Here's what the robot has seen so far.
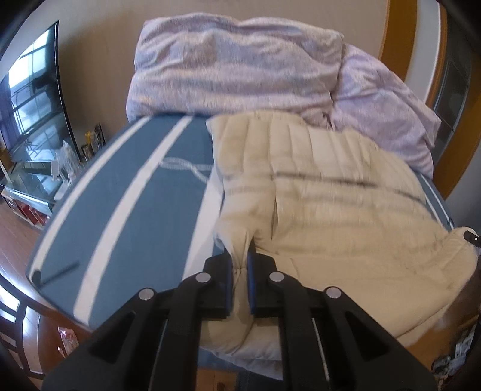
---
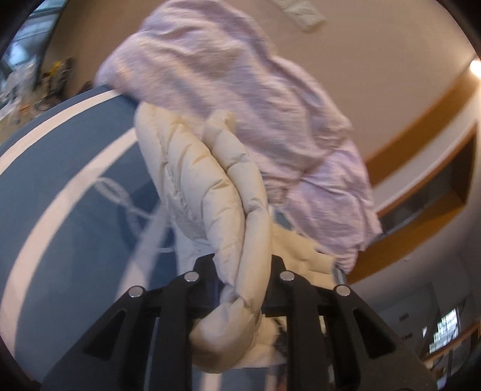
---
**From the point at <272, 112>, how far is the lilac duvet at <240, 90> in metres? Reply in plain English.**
Going straight from the point at <272, 112> to the lilac duvet at <240, 90> covers 0.091 m.

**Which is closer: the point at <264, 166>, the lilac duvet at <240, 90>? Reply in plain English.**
Comparing the point at <264, 166> with the lilac duvet at <240, 90>, the nearer to the camera is the lilac duvet at <240, 90>.

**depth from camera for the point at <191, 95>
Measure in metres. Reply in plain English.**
The z-distance from the camera to the point at <191, 95> is 0.353 m.

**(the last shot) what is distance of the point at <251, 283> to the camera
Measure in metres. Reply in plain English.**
The point at <251, 283> has a depth from the camera of 0.071 m.

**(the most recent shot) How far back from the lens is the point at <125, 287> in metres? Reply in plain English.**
From where the picture was taken, the point at <125, 287> is about 0.168 m away.

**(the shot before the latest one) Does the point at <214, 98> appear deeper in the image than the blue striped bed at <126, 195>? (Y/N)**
Y

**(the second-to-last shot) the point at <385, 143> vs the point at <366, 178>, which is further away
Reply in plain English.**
For the point at <385, 143> versus the point at <366, 178>, the deeper object is the point at <385, 143>.

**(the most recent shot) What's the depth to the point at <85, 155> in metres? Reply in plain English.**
The point at <85, 155> has a depth from the camera of 0.203 m.

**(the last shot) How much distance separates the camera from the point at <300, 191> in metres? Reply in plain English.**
Looking through the camera, the point at <300, 191> is about 0.562 m away.

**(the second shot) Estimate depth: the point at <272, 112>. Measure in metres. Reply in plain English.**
The distance from the camera to the point at <272, 112> is 0.400 m.

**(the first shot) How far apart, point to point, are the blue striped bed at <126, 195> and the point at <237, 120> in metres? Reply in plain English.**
As the crow flies, the blue striped bed at <126, 195> to the point at <237, 120> is 0.252 m.

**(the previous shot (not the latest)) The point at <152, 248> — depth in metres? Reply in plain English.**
From the lens, the point at <152, 248> is about 0.203 m away.

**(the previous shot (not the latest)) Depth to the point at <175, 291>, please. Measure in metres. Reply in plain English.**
The scene depth at the point at <175, 291> is 0.065 m.

